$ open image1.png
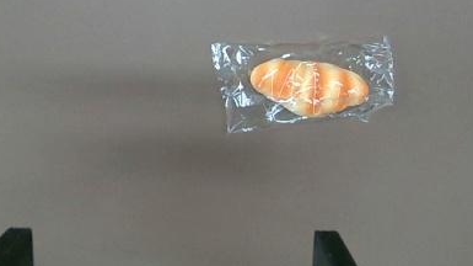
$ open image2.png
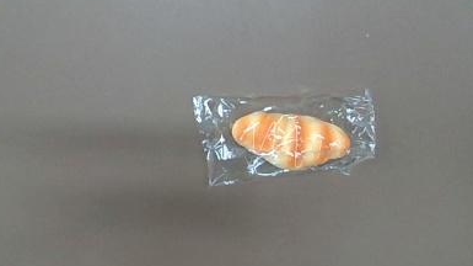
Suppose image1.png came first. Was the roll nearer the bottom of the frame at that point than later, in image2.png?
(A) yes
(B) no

(B) no

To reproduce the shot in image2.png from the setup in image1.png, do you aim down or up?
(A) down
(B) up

(B) up

